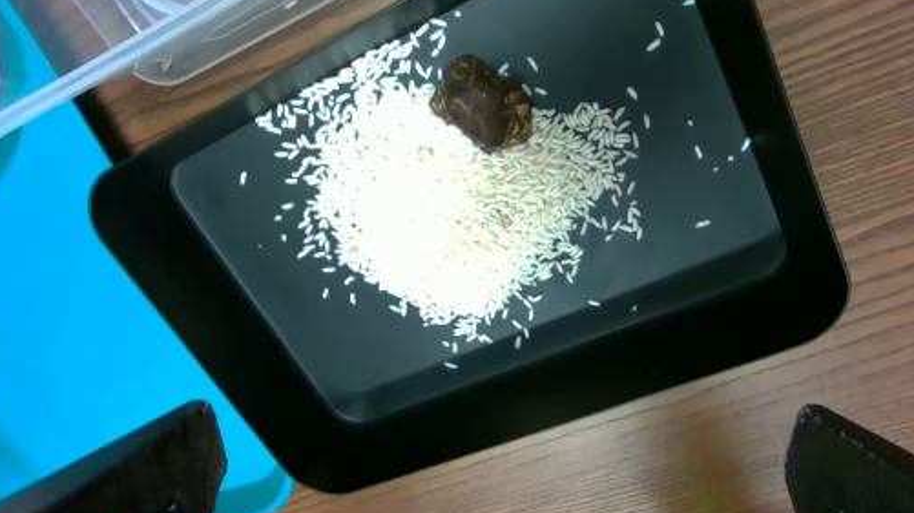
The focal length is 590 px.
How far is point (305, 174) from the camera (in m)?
0.273
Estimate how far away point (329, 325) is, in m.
0.304
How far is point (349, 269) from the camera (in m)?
0.289
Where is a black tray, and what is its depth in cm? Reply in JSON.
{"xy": [343, 391], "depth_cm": 32.1}
